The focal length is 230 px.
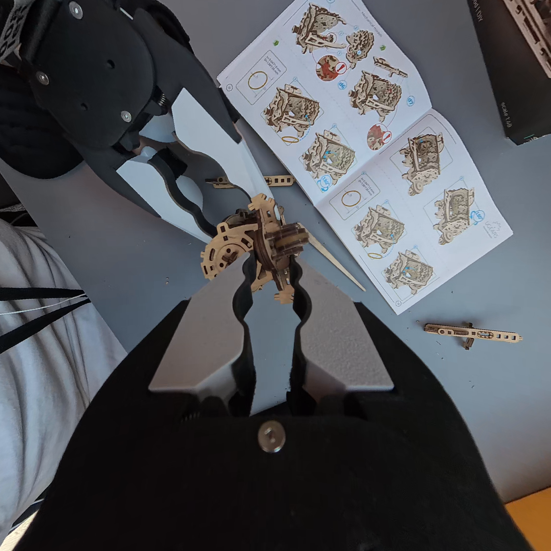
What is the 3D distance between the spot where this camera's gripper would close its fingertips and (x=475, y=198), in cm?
22.5

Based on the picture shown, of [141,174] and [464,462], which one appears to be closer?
[464,462]

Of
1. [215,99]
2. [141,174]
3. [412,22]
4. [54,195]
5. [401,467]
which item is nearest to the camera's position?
[401,467]

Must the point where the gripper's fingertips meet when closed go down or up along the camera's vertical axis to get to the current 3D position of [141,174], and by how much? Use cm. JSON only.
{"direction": "up", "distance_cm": 5.7}

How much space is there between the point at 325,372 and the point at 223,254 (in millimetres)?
115

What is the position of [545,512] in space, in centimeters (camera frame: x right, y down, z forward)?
(31.4, 27.5, 26.9)

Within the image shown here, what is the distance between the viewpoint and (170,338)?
0.258 ft

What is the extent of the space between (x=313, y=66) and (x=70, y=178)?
0.881 ft

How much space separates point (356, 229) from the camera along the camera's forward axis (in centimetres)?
23.6

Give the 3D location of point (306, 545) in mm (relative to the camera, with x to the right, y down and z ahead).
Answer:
(5, 43, 37)

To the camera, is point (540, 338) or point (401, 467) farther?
point (540, 338)

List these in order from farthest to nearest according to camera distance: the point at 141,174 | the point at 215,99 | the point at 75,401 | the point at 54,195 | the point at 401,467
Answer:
the point at 75,401 > the point at 54,195 > the point at 141,174 > the point at 215,99 > the point at 401,467

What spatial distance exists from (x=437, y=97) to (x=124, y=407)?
1.057ft

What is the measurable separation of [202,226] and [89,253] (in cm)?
16.4

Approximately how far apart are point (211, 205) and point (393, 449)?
0.799ft

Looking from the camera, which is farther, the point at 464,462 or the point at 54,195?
the point at 54,195

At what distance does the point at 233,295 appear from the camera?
0.10 metres

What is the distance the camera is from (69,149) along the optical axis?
226mm

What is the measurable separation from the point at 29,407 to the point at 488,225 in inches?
19.24

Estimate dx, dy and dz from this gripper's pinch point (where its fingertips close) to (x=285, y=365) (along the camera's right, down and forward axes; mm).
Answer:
(13, 120, 120)

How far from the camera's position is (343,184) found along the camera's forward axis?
0.768 ft

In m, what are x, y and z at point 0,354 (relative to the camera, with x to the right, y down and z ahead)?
(-0.251, 0.072, 0.211)

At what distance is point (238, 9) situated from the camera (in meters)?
0.21

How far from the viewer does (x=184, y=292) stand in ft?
0.86

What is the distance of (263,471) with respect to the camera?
0.04 m

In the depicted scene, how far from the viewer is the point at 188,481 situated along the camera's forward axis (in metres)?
0.04

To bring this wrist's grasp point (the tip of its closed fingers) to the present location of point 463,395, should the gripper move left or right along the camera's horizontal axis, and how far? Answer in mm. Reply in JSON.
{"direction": "right", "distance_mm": 222}
